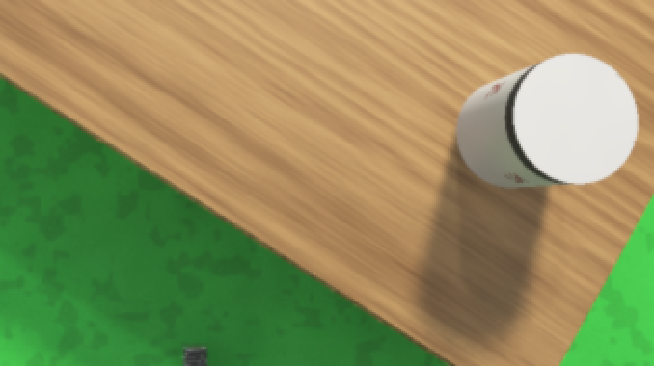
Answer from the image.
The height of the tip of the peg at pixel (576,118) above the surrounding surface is 2.5 centimeters.
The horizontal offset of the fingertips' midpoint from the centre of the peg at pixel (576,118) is 7.2 centimeters.
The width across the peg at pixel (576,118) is 2.2 centimeters.
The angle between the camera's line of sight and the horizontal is 79°.
